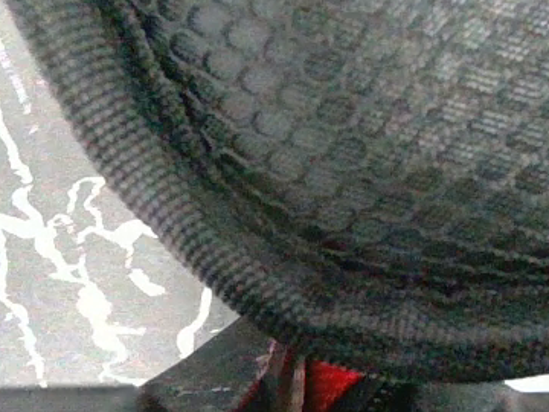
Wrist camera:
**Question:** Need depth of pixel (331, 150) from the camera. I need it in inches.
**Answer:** Around 3.7 inches.

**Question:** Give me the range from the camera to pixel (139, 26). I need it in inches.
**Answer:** Around 3.9 inches.

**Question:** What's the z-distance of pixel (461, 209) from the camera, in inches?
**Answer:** Around 3.7 inches.

